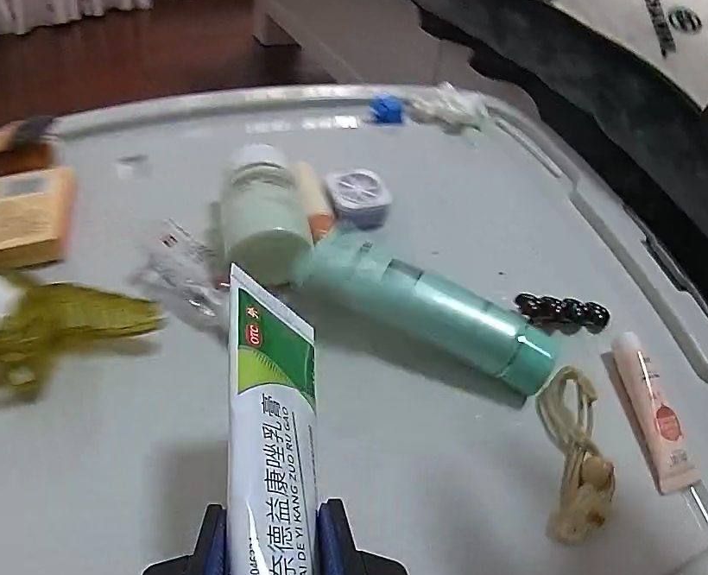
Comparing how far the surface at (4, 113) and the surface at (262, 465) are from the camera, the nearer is the surface at (262, 465).
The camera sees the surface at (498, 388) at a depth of 22.9 cm.
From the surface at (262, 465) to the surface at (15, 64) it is 175.1 cm.
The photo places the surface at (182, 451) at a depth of 18.5 cm.
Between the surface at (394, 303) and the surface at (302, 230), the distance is 5.3 cm.
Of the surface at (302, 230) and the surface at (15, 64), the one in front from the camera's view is the surface at (302, 230).
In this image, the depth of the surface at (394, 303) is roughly 22.2 cm.
